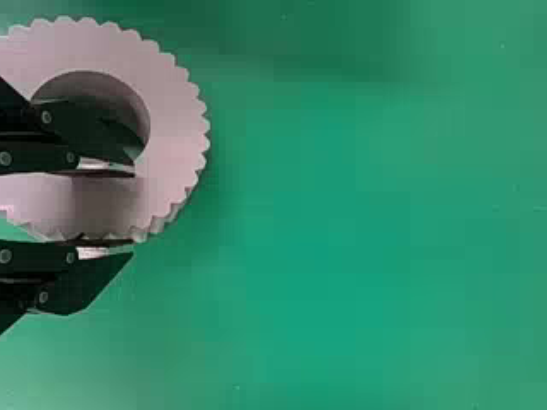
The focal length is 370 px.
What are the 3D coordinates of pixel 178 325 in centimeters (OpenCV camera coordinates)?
(-5.5, 7.0, 21.4)

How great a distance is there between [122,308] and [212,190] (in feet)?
0.281

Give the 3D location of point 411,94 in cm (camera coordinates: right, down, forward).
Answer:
(11.6, -9.3, 30.7)

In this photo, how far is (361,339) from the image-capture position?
0.254 m

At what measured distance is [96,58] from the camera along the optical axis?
15.9 cm

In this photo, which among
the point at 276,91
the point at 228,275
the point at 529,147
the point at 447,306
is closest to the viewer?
the point at 228,275

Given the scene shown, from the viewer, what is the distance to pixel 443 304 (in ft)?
0.934

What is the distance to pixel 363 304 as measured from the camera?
0.259m

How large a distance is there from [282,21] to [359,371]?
10.12 inches

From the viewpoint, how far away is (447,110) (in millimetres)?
320

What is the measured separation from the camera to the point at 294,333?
238mm

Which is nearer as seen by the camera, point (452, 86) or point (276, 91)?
point (276, 91)

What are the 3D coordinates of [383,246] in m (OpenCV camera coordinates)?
(0.082, 0.031, 0.273)

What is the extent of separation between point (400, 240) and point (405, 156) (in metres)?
0.068

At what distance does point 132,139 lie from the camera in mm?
203

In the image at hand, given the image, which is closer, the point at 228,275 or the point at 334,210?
the point at 228,275

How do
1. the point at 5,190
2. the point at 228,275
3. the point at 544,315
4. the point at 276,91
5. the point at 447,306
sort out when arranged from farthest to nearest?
the point at 544,315 → the point at 447,306 → the point at 276,91 → the point at 228,275 → the point at 5,190

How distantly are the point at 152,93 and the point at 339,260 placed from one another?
0.163 meters

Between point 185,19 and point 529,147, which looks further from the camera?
point 529,147

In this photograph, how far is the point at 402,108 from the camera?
30.2cm

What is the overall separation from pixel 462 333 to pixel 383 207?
121 millimetres

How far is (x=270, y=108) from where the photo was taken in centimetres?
25.8

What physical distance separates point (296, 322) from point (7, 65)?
7.92 inches
